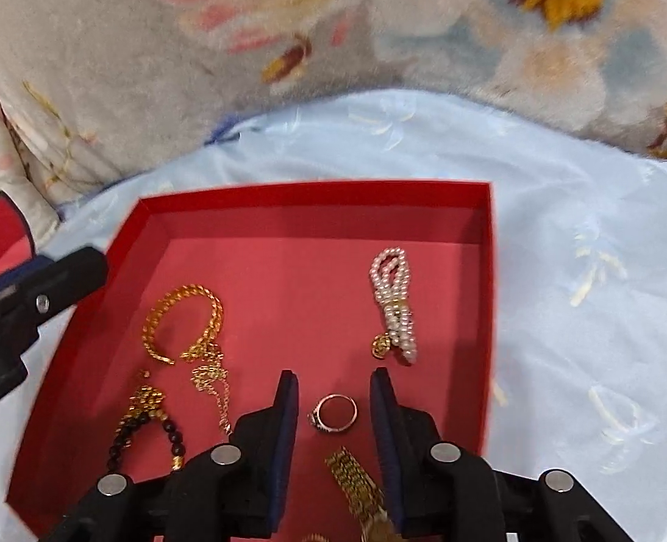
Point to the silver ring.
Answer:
(335,412)

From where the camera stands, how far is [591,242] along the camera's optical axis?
179 mm

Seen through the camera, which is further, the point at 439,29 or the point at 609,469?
the point at 439,29

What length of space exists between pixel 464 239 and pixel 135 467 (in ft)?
0.783

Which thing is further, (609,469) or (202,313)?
(202,313)

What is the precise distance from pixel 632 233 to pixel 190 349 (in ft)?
0.921

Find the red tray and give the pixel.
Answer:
[487, 271]

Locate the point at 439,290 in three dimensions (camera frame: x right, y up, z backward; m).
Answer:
(0.058, -0.010, -0.200)

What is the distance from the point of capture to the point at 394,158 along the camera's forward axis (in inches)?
9.61

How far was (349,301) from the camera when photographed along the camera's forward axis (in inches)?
8.36

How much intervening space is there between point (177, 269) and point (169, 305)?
0.105 ft

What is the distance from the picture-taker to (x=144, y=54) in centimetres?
25.3

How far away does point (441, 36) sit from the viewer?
205 mm

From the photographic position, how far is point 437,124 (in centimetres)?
23.4

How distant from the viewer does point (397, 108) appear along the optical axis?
9.64 inches

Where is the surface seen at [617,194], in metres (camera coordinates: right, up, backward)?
(0.178, 0.050, -0.185)

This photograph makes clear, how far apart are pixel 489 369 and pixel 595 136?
8.81 inches

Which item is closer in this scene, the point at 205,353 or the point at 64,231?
the point at 205,353

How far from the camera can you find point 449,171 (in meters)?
0.229
